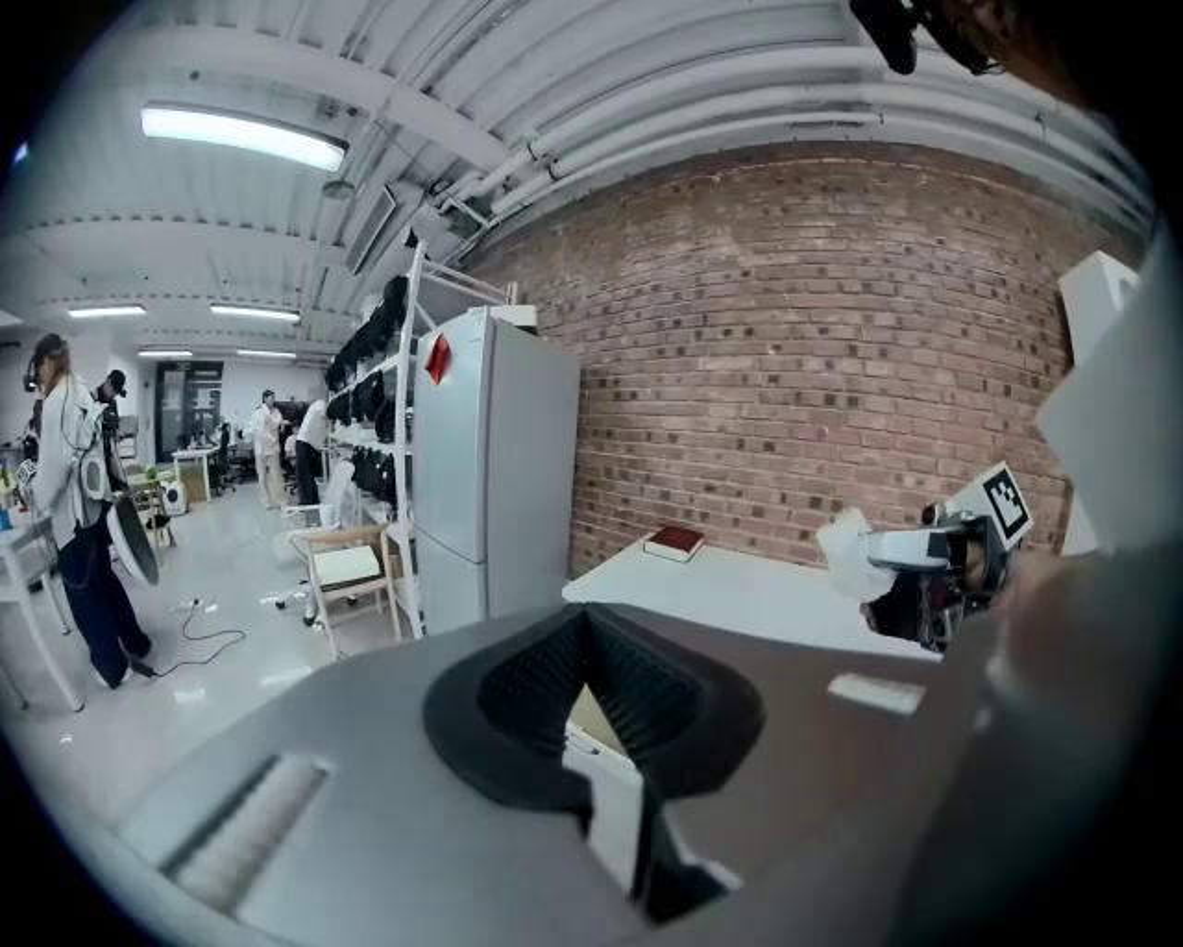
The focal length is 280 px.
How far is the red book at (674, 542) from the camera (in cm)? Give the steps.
Actual span ≈ 16.2 cm
Edge pixels: (653, 536), (698, 549)
Apparent span = √((698 − 653)² + (549 − 536)²) = 47 px
Depth = focal length × actual span ÷ apparent span = 280 × 16.2 ÷ 47 = 96.5 cm
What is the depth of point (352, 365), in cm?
169.8
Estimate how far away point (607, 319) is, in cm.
122.8
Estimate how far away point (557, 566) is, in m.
1.29
